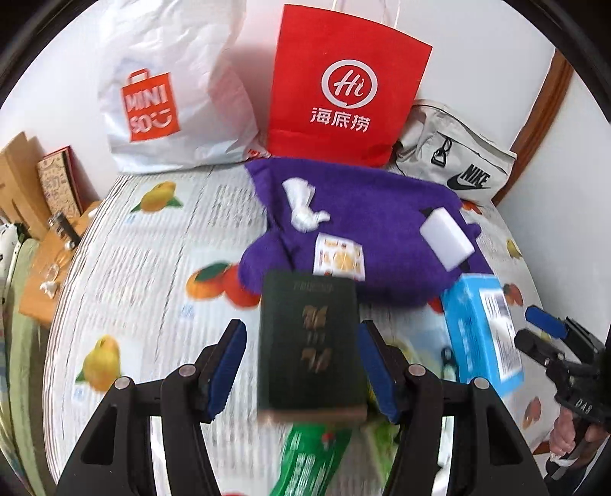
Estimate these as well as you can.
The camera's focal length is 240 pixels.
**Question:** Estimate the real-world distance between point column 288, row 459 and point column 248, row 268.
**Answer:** Close to 184 millimeters.

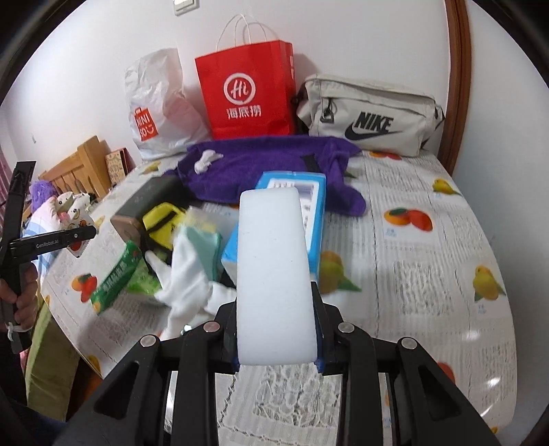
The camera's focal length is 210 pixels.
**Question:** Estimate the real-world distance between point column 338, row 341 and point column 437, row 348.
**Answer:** Close to 179 millimeters.

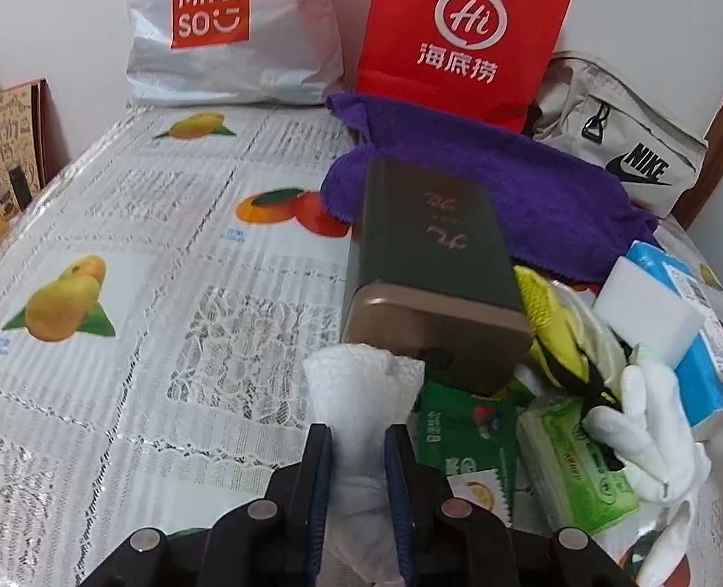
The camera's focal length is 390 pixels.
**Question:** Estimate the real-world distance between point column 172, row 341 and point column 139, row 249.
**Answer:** Close to 80 millimeters.

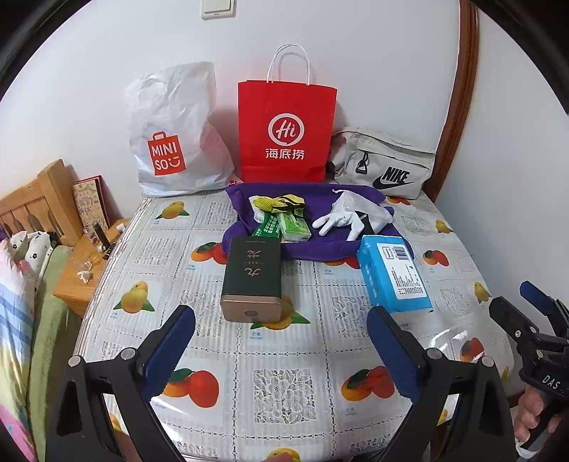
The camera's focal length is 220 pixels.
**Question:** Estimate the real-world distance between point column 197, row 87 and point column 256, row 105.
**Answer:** Close to 145 millimeters.

